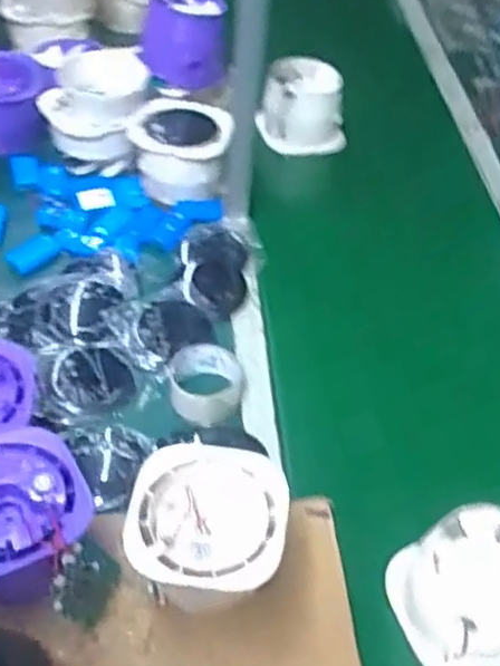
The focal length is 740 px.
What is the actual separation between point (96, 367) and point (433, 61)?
137.3cm

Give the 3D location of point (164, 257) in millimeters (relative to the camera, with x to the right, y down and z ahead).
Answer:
(-120, -103, 1058)

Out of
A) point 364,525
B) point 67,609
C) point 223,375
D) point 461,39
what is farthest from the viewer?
point 461,39

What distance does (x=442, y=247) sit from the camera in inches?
46.38

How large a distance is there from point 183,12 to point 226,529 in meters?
0.88

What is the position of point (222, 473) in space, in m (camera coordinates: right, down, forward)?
(-0.026, 0.134, 0.688)

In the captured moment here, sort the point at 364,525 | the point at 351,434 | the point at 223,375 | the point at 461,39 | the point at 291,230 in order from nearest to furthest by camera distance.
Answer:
the point at 223,375 < the point at 364,525 < the point at 351,434 < the point at 291,230 < the point at 461,39

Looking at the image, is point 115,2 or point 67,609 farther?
point 115,2

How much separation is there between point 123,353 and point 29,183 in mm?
391

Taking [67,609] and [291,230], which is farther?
[291,230]

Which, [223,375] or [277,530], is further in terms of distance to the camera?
[223,375]

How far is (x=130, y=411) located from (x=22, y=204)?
387 millimetres

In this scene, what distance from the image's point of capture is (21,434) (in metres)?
0.70

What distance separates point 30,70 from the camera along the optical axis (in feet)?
3.90

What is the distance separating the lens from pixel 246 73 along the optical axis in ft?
4.03

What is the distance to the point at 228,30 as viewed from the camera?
3.785 ft

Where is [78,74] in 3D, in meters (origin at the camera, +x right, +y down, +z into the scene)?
(-0.247, -0.369, 1.121)

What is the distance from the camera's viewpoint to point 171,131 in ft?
3.78

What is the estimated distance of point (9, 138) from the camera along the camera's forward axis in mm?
1193

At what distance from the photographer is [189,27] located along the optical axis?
1.21 metres

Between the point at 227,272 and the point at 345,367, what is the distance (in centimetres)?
31.2

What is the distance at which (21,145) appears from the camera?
1.20 metres

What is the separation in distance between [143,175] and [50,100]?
18.6cm
